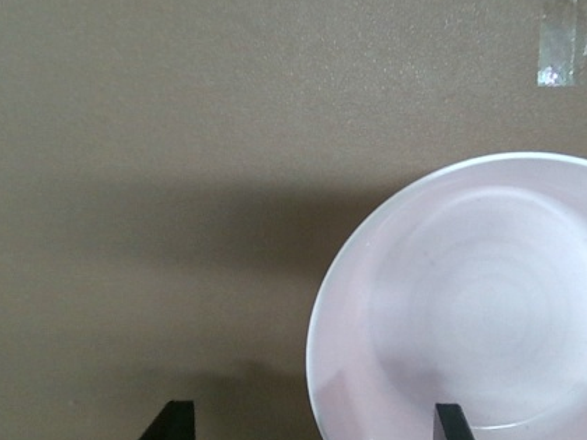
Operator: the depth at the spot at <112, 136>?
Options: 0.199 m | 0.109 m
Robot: 0.199 m
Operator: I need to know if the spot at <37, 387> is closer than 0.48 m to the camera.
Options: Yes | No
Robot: Yes
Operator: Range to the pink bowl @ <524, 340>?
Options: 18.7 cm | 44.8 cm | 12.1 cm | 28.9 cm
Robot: 18.7 cm
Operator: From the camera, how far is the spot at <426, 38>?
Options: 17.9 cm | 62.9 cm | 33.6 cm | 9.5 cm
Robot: 17.9 cm
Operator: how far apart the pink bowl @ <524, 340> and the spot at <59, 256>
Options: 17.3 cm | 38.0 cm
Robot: 17.3 cm
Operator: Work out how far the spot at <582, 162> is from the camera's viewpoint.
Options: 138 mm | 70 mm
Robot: 138 mm
